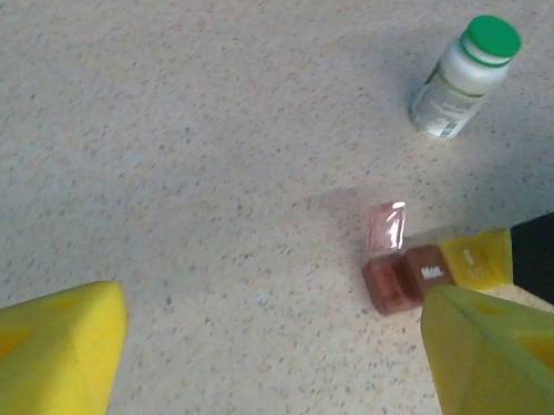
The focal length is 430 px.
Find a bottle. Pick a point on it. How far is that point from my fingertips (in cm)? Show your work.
Where the fingertips would meet: at (272, 307), depth ~ 9.3 cm
Bottle: at (472, 65), depth ~ 32.0 cm
Forward = object depth - fingertip depth = 32.0 - 9.3 = 22.7 cm
Right of the fingertips ~ 15.2 cm
Down from the fingertips ~ -9.6 cm
Total distance = sqrt(forward**2 + right**2 + down**2) = sqrt(22.7**2 + 15.2**2 + (-9.6)**2) = 29.0 cm
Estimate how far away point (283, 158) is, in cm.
36.5
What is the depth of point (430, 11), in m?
0.490
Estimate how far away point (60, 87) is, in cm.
38.0
